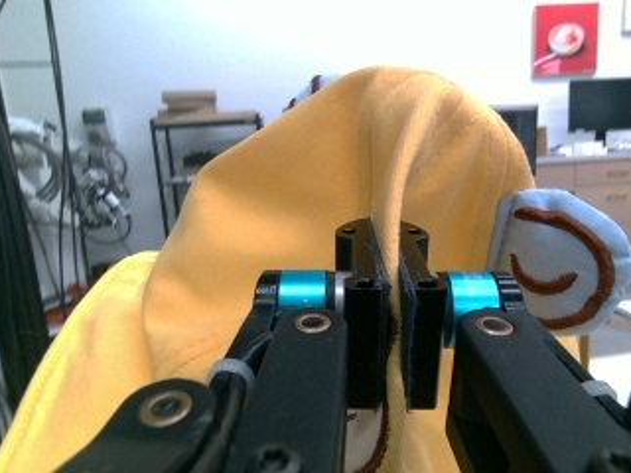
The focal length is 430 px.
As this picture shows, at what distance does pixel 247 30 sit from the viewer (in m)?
2.979

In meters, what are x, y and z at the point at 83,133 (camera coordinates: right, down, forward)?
(-1.642, -0.736, 3.094)

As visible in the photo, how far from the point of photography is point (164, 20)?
9.743 ft

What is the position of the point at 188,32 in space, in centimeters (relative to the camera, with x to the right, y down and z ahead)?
(-87.8, -141.6, 298.5)

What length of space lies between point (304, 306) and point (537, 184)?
295.8 cm

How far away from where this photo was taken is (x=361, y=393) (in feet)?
0.281

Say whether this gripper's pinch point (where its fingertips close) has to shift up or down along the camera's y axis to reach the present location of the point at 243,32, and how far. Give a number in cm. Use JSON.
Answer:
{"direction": "up", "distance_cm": 142.7}

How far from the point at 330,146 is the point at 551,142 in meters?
3.411

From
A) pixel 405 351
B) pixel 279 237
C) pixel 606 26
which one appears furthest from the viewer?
pixel 606 26

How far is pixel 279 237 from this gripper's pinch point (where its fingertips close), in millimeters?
76

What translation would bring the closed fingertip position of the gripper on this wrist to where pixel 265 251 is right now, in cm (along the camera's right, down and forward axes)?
(-3.7, 0.0, 6.8)

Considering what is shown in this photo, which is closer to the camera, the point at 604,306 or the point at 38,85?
the point at 604,306

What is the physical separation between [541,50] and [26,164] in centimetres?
343.3

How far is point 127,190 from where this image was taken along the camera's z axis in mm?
3093

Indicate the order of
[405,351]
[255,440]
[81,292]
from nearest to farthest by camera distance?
[255,440] < [405,351] < [81,292]

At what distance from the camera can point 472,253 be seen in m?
0.166

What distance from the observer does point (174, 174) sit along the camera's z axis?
320.7 centimetres

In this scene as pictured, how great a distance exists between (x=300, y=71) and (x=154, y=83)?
1.036 metres

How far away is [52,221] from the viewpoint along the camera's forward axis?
2.367 m

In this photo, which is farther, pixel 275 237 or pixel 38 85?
pixel 38 85

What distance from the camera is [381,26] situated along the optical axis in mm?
2974

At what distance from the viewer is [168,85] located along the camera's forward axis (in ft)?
10.051

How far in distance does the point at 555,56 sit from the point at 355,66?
146.4 cm

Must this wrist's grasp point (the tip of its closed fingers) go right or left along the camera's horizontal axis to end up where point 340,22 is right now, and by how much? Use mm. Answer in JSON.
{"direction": "right", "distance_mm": 159}

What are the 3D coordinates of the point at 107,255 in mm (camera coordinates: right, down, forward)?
(-1530, 138, 3213)

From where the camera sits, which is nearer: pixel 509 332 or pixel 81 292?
pixel 509 332

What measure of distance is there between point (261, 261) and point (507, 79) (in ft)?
11.099
